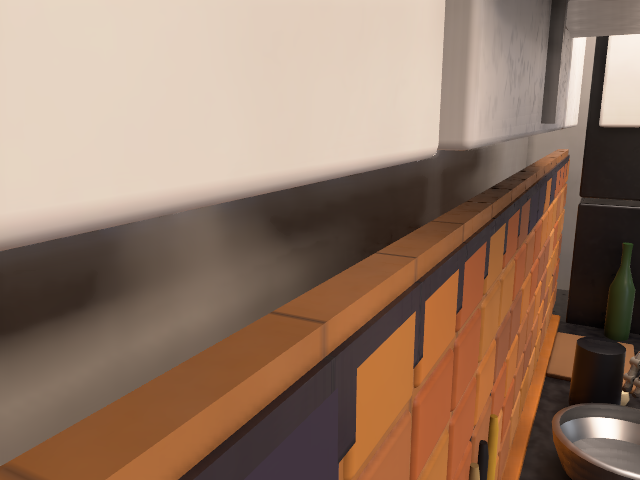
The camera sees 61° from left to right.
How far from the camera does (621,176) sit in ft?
6.16

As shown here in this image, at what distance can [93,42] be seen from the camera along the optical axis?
0.405 ft

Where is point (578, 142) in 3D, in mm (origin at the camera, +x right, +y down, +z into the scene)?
(1509, -569, 3160)

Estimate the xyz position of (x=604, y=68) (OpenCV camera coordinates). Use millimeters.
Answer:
(967, -583, 1839)

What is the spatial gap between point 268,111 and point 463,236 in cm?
42.3

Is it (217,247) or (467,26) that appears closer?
(467,26)

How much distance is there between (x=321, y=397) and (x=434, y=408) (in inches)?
10.45

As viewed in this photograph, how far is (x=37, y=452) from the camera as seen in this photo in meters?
0.18

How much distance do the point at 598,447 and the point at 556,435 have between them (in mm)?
164

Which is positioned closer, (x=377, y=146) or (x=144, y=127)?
(x=144, y=127)

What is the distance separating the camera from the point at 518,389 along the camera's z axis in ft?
3.95

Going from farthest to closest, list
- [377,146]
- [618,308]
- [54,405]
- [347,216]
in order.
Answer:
[618,308] → [347,216] → [54,405] → [377,146]

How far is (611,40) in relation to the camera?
176.4 cm

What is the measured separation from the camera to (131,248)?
0.57 meters

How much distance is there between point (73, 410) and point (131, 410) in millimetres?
379

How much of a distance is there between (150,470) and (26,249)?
1.156 feet

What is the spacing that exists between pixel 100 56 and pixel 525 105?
713 mm

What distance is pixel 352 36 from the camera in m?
0.24

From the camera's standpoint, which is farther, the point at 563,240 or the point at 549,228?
the point at 563,240

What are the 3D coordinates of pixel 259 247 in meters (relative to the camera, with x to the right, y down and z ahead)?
(-0.088, 0.011, 0.791)

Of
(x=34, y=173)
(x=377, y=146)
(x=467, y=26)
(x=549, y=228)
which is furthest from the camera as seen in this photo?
(x=549, y=228)

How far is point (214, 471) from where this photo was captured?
0.684ft

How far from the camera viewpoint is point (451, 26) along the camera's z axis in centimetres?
46.7
